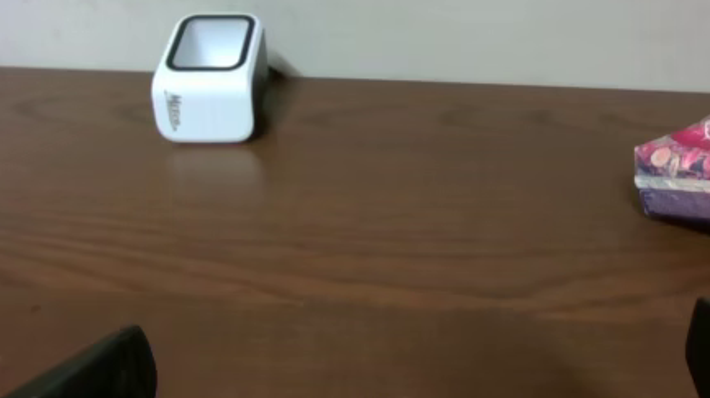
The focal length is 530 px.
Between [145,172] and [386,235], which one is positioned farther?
[145,172]

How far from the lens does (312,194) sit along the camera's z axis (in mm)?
420

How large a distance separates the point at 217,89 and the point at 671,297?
0.37m

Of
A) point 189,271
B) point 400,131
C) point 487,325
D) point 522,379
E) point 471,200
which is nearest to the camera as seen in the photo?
point 522,379

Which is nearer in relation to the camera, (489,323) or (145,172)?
(489,323)

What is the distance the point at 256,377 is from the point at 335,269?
3.48 inches

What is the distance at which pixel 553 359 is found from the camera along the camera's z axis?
0.944 feet

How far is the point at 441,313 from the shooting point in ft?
1.04

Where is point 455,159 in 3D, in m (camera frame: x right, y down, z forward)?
(0.087, -0.034, 0.453)

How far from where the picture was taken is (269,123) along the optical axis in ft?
1.70

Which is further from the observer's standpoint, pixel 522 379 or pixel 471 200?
pixel 471 200

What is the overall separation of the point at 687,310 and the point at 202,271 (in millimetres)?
303

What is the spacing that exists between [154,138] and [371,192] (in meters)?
0.22

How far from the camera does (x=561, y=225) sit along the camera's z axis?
0.38m

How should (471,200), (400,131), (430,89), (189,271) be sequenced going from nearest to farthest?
(189,271), (471,200), (400,131), (430,89)

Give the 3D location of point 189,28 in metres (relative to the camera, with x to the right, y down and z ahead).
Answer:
(-0.152, -0.158, 0.495)

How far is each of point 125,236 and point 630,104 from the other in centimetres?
48.1

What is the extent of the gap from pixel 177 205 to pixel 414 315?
204 mm

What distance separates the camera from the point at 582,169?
0.43 m

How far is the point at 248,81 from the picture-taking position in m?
0.45

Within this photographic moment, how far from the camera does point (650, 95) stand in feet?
1.75

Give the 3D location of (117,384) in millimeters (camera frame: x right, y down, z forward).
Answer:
(-38, 30, 91)

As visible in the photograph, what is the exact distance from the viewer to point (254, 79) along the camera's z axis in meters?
0.47
